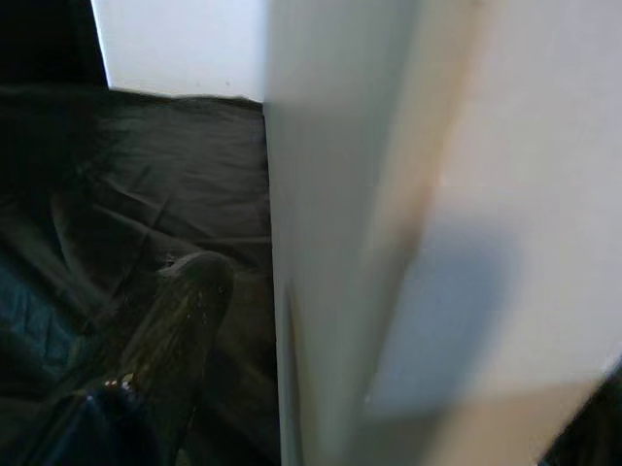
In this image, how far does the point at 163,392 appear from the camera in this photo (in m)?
0.064

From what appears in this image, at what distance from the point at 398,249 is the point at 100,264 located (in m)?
0.211

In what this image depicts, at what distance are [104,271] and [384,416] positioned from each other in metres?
0.196

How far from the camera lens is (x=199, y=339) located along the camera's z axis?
7.4cm

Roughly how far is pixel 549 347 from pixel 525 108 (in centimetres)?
3.8

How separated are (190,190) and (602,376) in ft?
0.951

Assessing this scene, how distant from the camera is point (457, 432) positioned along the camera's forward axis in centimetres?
6.6

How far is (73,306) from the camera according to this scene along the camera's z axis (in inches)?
7.50

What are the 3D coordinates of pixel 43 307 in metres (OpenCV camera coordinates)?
(-0.129, 0.039, 0.187)

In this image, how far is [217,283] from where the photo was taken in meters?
0.084

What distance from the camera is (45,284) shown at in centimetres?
20.1

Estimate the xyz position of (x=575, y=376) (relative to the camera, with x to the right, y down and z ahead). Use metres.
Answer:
(0.042, 0.024, 0.062)

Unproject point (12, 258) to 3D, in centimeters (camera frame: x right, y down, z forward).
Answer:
(-16.4, 1.8, 21.4)

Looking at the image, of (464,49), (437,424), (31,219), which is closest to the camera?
(464,49)

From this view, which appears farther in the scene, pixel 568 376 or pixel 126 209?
pixel 126 209

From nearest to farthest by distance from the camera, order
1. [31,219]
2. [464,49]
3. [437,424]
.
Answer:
1. [464,49]
2. [437,424]
3. [31,219]

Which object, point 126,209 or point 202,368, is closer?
point 202,368

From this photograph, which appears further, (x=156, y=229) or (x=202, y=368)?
(x=156, y=229)

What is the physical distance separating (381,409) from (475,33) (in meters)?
0.056

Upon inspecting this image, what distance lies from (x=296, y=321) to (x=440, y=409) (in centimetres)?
5.2

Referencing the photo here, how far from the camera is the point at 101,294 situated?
0.200 meters

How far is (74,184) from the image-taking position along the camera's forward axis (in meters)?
0.295

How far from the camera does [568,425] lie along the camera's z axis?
64mm
